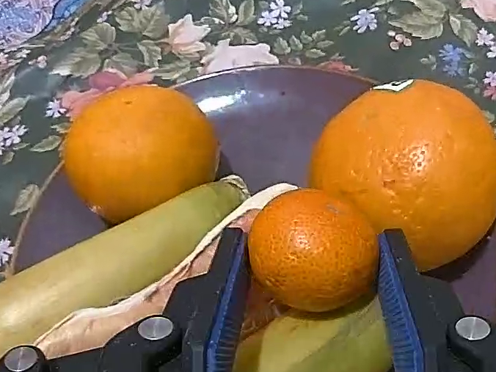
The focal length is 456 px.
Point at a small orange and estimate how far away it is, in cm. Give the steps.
Position in the image: (312, 249)
Edges: (248, 250), (378, 253)
Size in the image = √((378 − 248)² + (253 − 250)²) = 130 px
True size ≈ 3.2 cm
Distance = focal length × true size / size in the image = 456 × 3.2 / 130 = 11.2 cm
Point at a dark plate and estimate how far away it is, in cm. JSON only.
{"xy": [274, 95], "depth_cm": 21.8}
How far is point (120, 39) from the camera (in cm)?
27.2
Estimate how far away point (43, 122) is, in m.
0.229
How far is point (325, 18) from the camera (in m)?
0.287
